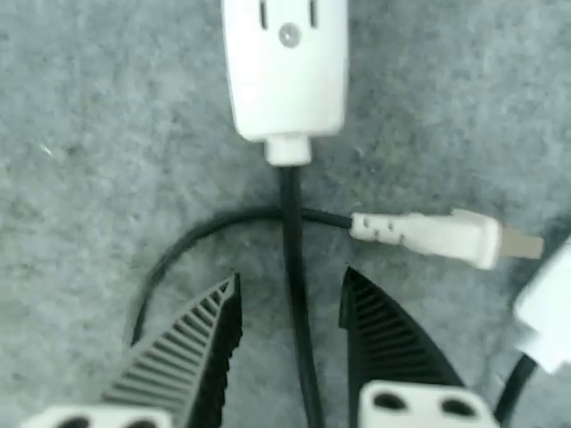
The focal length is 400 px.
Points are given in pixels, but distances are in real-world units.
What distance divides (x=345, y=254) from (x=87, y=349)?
8.2cm

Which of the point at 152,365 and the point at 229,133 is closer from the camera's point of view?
the point at 152,365

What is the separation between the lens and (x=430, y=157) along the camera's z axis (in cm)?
12.8

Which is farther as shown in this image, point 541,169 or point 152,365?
point 541,169

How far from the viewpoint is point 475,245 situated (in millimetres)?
109

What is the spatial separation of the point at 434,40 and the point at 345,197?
55 millimetres

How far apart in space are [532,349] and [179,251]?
4.31 inches

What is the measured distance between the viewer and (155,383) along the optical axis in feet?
0.27

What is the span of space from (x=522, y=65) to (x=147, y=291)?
0.14m

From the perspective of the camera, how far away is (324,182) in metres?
0.12

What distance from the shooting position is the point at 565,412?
147 mm

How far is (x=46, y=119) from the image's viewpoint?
0.360ft

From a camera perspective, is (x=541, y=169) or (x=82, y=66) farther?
(x=541, y=169)

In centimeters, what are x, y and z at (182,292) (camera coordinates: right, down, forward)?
(-3.0, 2.3, 12.0)

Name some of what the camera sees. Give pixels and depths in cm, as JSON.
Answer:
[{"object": "white two-prong plug", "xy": [428, 236], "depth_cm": 11.3}, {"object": "white outlet socket", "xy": [285, 67], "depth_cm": 9.5}]

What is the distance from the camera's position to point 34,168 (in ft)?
0.36

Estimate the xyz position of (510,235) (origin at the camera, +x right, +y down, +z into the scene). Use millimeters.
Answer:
(66, 6, 117)

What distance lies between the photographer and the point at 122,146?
113 mm
